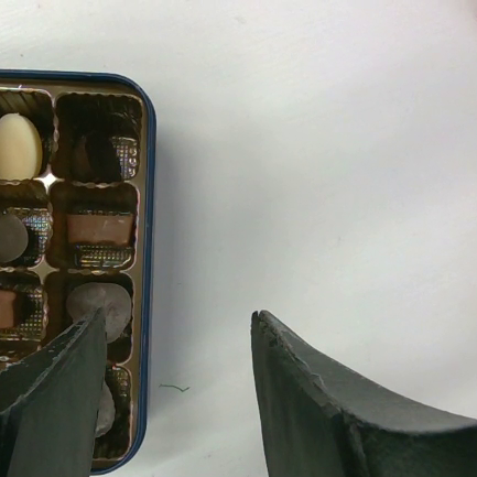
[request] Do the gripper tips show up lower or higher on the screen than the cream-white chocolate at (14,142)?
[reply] lower
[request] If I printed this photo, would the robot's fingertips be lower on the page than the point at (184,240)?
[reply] yes
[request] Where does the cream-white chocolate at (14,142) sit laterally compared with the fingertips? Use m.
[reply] 0.085 metres left
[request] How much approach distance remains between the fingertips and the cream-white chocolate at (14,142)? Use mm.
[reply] 122 millimetres
